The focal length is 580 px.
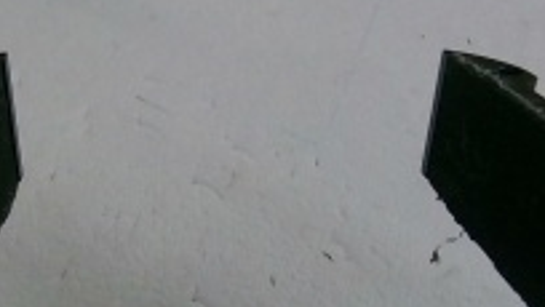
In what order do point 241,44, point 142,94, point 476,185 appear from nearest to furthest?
1. point 476,185
2. point 142,94
3. point 241,44

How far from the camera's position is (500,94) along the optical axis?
0.316 feet

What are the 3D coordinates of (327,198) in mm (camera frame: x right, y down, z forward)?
(16, 14, 191)

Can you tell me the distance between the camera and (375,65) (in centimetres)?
23.3

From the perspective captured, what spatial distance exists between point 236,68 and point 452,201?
123 mm

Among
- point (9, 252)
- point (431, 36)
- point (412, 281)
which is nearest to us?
point (9, 252)

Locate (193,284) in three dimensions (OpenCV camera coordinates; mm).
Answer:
(-23, 37, 164)

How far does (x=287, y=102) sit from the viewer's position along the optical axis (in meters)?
0.213

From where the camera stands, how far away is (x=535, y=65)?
9.92 inches

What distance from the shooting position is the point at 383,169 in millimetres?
204

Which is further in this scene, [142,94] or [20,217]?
[142,94]

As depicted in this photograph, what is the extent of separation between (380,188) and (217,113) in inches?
2.34

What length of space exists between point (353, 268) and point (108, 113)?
0.093m

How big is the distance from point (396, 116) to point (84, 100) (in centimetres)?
11.2

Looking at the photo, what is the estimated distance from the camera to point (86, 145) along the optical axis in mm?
183

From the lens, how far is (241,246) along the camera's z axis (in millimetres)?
175

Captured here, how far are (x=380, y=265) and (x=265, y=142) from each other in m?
0.053

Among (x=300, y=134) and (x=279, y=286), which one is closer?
(x=279, y=286)

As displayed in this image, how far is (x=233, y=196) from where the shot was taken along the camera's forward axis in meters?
0.184

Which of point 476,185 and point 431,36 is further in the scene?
point 431,36

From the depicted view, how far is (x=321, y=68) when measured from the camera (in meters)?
0.227

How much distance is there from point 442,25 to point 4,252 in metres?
0.195

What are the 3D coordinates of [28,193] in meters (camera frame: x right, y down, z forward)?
(-0.074, 0.012, 0.169)
